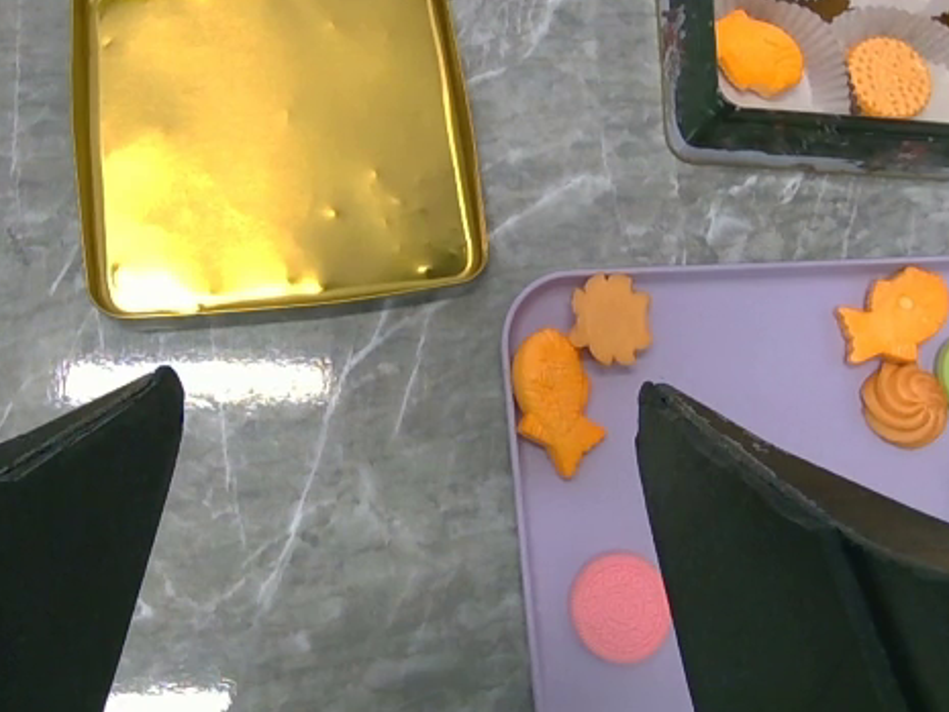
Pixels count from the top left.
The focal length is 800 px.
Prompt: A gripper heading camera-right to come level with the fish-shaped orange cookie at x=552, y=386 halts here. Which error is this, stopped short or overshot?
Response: stopped short

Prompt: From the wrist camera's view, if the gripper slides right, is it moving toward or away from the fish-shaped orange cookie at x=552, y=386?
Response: toward

